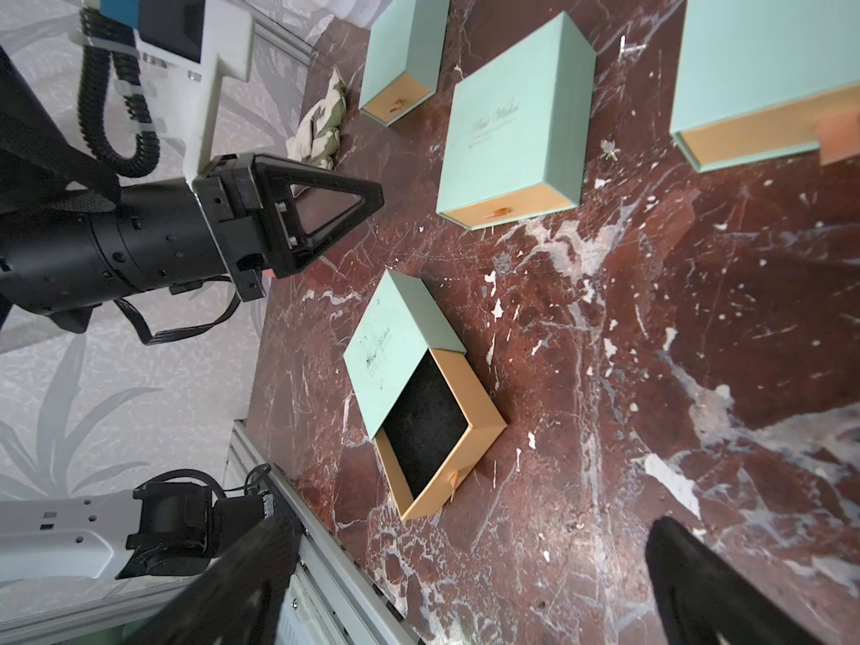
Prompt: The mint-green drawer-style jewelry box at (x=407, y=34) left of the gripper? Answer in JSON.
Response: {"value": true}

Prompt: on the wrist cam picture how far up or down is the mint-green drawer-style jewelry box at (x=407, y=34) from where the fingers aim
(in centimeters) Answer in JSON. Count down as positive.
Response: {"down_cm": -16.0}

Prompt: Ignoring left-right and up-down, how far ahead of the fingers along the approach axis is the mint-green drawer-style jewelry box at (x=407, y=34), in centimeters? Answer in JSON.
Response: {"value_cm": 33.9}

